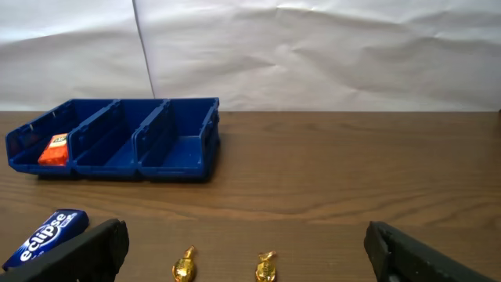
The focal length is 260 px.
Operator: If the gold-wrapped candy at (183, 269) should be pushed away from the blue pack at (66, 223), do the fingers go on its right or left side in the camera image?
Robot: Left
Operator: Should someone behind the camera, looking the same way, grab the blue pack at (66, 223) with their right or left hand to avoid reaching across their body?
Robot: Left
